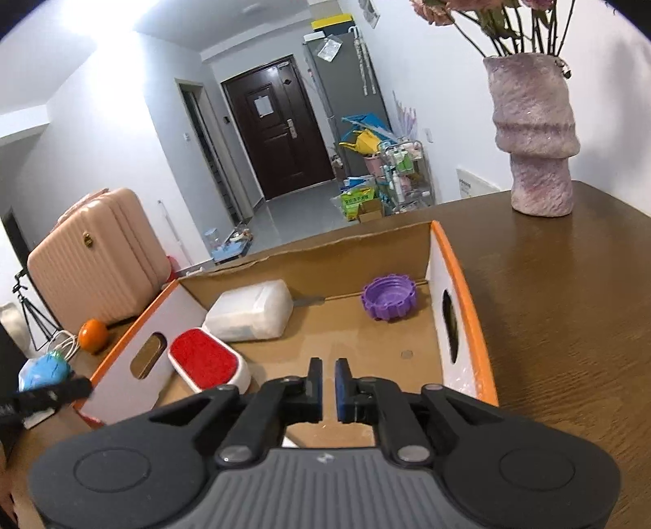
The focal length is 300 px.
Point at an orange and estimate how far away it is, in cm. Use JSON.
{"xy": [93, 335], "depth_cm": 42.0}
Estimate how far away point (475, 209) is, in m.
0.434
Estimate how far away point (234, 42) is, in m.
3.025
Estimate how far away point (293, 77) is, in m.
3.574
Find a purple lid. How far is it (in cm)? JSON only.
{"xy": [387, 298], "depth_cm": 28.2}
